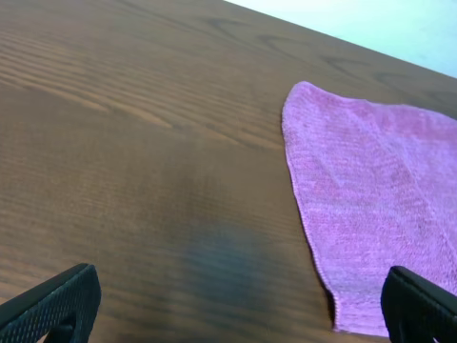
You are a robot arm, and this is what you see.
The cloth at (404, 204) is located 29 cm from the end effector's fingertips.
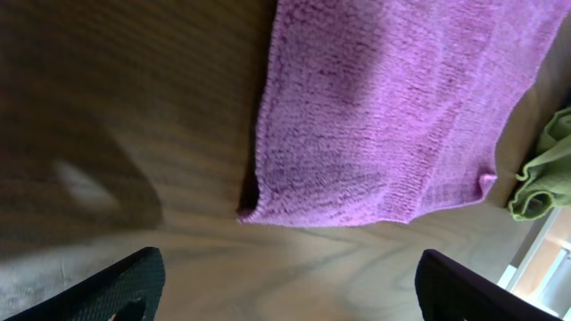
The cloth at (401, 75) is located 11 cm from the end effector's fingertips.
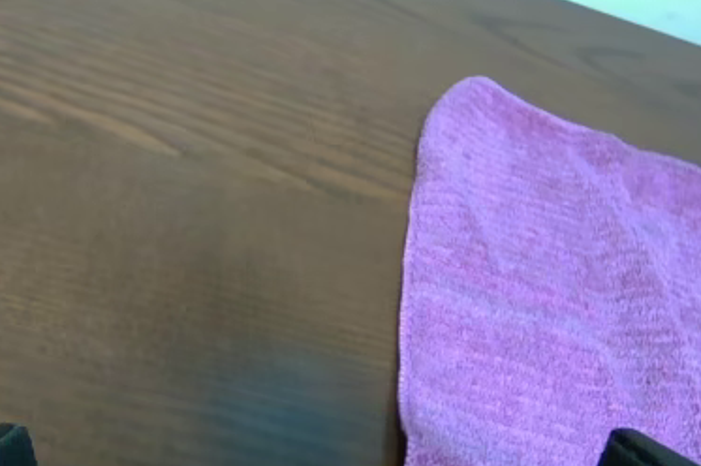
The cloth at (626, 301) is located 29 cm from the end effector's fingertips.
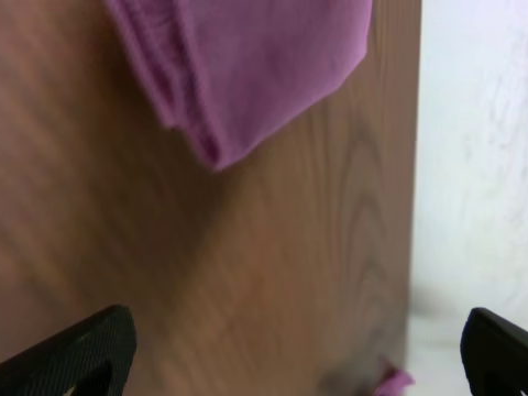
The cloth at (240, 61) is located 12 cm from the end effector's fingertips.
